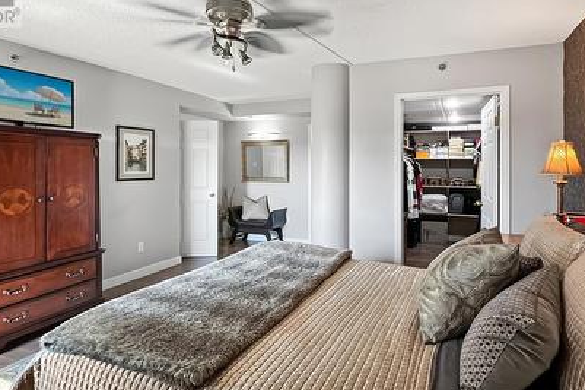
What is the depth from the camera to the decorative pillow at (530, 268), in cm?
143.7
